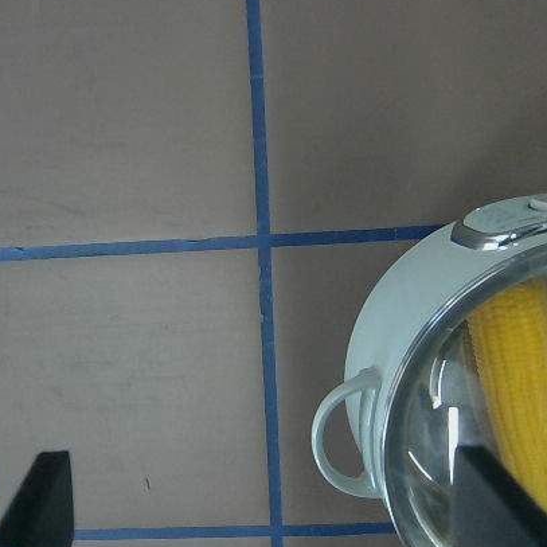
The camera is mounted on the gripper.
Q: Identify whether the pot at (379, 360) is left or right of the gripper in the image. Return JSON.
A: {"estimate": "right"}
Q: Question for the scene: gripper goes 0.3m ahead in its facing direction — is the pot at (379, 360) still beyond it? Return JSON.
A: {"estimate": false}
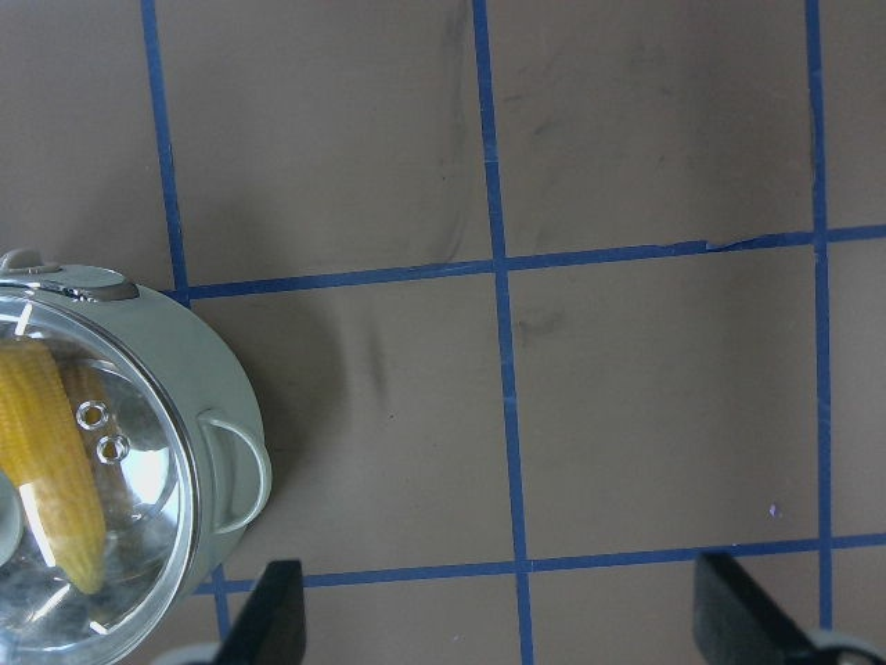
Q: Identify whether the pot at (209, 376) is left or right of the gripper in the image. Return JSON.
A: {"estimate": "left"}
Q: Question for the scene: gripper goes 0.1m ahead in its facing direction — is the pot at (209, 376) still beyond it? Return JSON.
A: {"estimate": true}
